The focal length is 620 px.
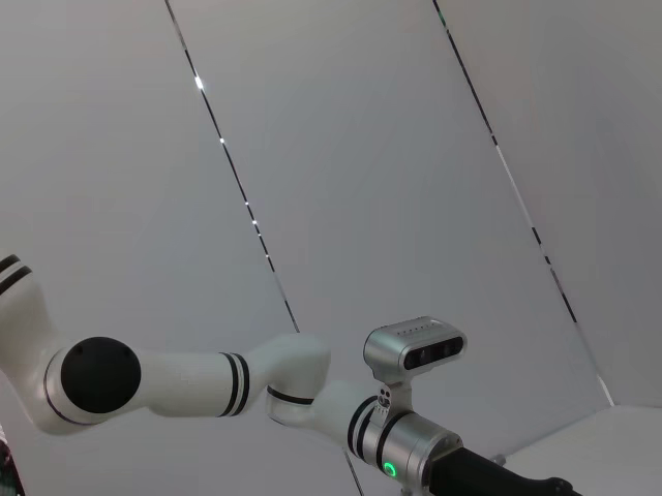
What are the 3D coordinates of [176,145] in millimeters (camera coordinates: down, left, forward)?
(-153, 236, 919)

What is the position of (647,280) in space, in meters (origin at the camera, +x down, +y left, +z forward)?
(0.041, -0.407, 0.833)

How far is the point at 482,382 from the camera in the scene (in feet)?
3.214

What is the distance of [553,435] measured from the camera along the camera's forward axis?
97.8cm

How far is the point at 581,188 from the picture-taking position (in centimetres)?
87.5

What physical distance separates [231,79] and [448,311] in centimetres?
48.5

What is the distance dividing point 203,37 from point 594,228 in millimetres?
629

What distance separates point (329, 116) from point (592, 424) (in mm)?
618

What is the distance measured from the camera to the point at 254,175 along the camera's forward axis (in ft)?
3.082

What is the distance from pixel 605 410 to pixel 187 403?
72.7 cm

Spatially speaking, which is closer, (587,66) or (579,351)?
(587,66)

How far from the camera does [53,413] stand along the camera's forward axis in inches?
18.81

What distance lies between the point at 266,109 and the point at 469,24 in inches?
13.06

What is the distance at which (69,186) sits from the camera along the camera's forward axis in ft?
2.910

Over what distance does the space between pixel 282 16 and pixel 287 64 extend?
74 mm

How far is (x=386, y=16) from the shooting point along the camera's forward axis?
3.225ft

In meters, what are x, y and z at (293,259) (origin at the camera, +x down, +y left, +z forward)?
(0.016, 0.068, 0.943)

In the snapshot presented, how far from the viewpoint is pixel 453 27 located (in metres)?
0.984

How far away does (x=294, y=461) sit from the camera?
0.911m

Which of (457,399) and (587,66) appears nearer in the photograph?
(587,66)
